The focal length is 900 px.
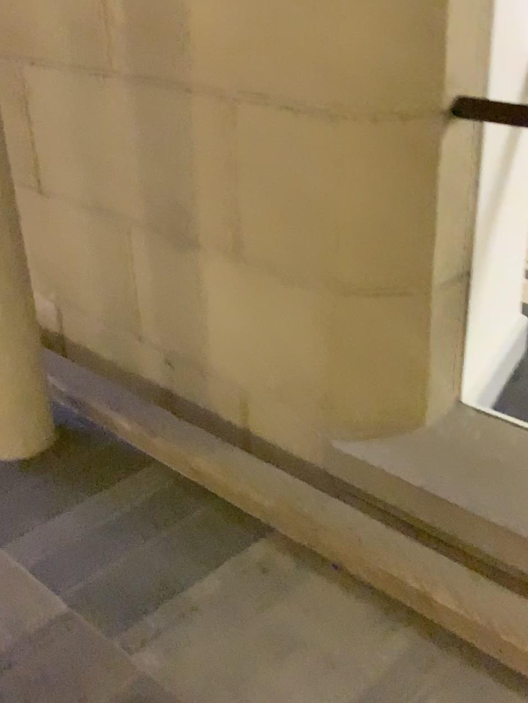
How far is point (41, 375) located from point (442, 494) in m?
1.31

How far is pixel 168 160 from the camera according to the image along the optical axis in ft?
8.06

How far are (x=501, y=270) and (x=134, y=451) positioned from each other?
1109 millimetres

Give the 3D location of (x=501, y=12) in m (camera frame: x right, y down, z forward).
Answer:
(0.53, -0.75, 2.01)

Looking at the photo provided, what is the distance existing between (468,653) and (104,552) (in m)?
0.87

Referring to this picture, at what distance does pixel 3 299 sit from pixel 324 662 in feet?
4.07

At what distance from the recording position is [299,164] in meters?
2.12

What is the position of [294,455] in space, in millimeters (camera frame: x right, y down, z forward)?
(85, 289, 2473)

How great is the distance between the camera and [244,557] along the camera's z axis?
209 centimetres

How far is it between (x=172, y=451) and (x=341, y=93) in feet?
3.38

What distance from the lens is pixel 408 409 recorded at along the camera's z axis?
2.31 m

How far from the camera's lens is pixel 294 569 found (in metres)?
2.05

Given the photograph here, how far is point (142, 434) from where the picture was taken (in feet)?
8.16

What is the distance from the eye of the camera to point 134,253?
2734 millimetres

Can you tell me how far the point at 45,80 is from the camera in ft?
9.10

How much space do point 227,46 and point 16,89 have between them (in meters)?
1.09

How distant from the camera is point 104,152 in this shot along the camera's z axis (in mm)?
2665

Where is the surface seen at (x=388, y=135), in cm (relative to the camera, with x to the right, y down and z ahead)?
(27, -48, 199)
